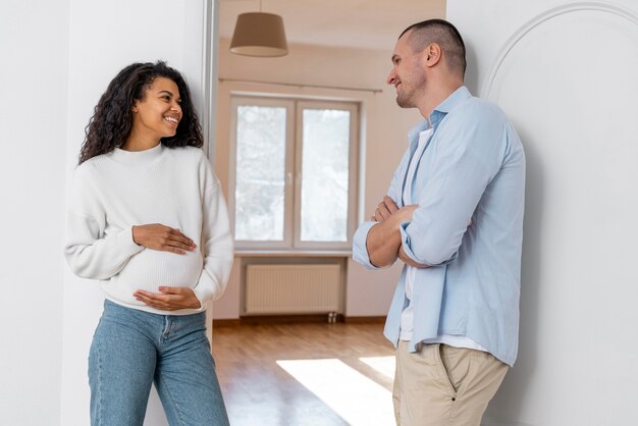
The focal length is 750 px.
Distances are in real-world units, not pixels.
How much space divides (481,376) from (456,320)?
13cm

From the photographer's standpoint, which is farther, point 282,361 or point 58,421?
point 282,361

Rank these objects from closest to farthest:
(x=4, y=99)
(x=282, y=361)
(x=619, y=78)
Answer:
1. (x=619, y=78)
2. (x=4, y=99)
3. (x=282, y=361)

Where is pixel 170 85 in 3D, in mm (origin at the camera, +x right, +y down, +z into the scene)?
(-446, -384, 2258)

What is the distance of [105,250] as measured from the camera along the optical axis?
2.07 m

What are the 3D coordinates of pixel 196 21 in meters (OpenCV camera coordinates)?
(-0.41, -0.64, 2.50)

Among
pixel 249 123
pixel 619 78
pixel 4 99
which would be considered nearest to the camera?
pixel 619 78

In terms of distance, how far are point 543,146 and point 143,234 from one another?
1096 mm

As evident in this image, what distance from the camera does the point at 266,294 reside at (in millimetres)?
7750

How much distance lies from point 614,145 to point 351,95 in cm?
670

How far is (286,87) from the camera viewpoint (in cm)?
778

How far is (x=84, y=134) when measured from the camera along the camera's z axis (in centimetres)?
253

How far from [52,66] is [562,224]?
178 centimetres

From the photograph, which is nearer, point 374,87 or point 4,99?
point 4,99

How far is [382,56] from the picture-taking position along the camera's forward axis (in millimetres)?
8133

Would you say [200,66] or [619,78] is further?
[200,66]

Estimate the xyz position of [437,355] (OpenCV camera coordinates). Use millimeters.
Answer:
(247, 296, 1565)

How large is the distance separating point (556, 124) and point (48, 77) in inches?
68.1

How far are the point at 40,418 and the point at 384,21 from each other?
491 cm

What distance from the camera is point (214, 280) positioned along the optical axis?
7.18ft

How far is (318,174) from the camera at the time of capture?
810cm

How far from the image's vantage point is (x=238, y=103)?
779 cm

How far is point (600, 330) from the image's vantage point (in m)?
1.43
